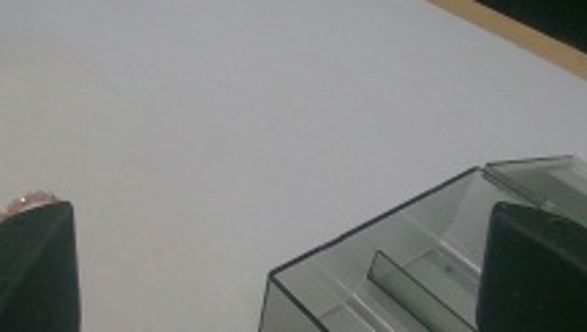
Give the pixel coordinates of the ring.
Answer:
(20, 202)

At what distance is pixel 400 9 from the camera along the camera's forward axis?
0.527 meters

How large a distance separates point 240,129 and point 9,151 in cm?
12.6

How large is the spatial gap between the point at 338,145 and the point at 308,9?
0.192 metres

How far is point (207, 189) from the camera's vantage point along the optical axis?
29.1 centimetres

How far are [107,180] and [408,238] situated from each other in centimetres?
14.4

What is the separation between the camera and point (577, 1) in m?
2.015

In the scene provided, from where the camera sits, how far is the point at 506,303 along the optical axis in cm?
9.6

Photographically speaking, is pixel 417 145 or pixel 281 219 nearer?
pixel 281 219

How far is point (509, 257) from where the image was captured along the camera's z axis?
9.6 cm

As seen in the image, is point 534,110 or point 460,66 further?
point 460,66

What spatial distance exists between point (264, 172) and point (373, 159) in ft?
0.217

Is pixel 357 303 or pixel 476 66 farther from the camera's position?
pixel 476 66

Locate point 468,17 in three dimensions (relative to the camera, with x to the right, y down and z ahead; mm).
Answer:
(154, -132, 565)

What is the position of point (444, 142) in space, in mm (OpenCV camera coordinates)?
(87, -13, 366)

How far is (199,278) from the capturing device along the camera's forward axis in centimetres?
24.4

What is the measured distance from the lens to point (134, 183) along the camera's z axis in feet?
0.933

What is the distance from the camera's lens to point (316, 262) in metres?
0.209
